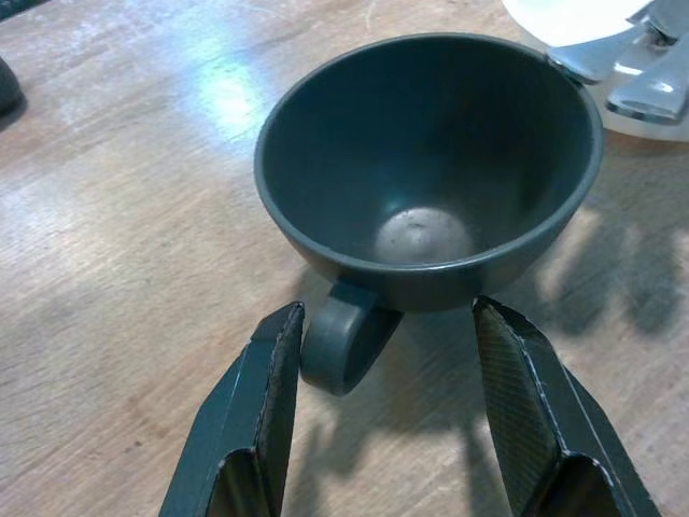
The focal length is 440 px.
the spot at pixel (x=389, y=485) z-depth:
139 millimetres
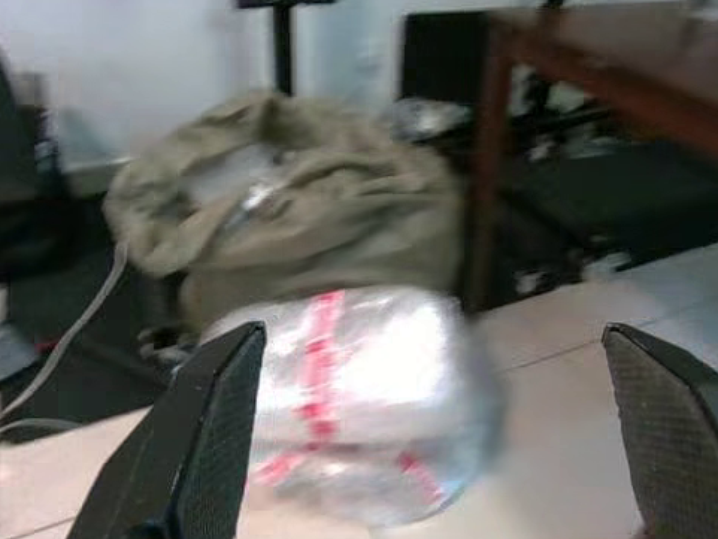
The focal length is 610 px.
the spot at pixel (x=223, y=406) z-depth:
89 millimetres
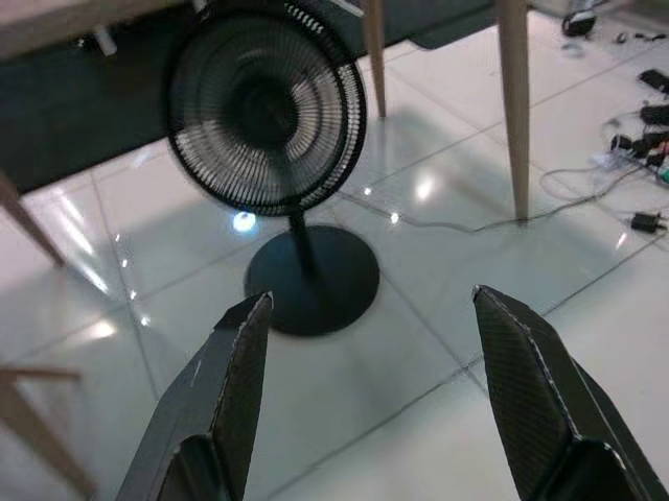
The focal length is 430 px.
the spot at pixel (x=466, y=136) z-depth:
1219 millimetres
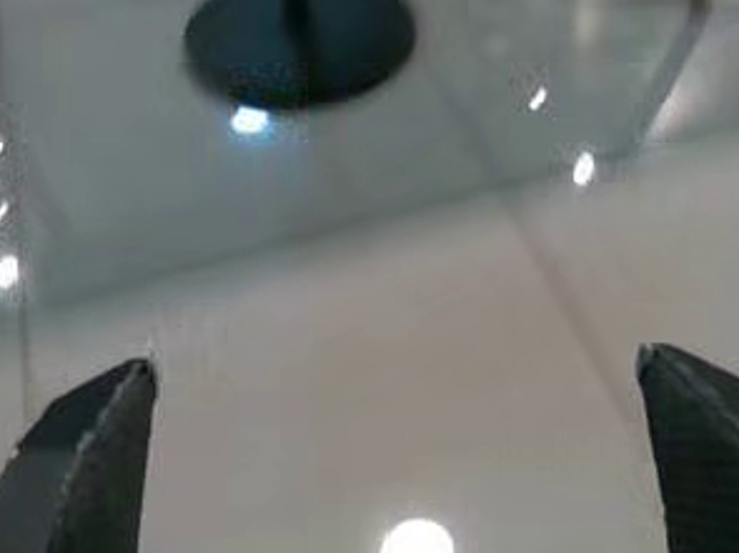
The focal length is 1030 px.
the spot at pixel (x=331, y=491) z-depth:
896 millimetres
